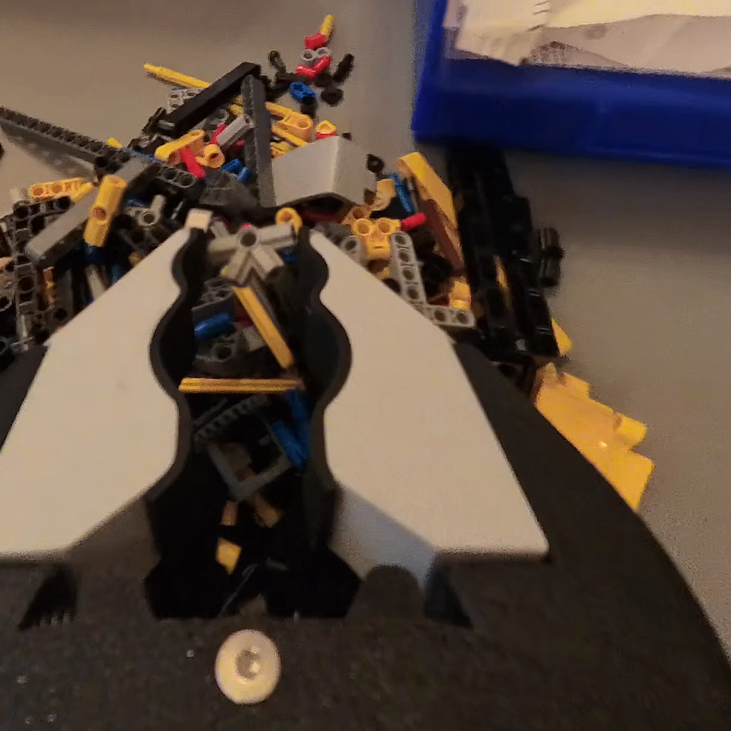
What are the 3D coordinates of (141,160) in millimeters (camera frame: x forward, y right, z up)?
(176, -82, 75)

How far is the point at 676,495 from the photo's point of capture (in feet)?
0.690

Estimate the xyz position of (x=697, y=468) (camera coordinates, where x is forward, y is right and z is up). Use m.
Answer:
(0.215, 0.106, -0.031)

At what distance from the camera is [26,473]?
67 millimetres

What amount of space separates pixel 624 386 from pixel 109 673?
0.207 m

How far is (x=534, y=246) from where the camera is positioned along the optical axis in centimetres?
22.2

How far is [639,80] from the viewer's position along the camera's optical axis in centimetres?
20.2

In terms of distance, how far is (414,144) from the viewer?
9.70 inches

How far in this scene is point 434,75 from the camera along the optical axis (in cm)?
19.1

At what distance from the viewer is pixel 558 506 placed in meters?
0.077

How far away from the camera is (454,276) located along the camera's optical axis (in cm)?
21.0

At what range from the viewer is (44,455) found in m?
0.069

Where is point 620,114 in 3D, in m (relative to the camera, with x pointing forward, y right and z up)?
(0.207, 0.089, 0.093)
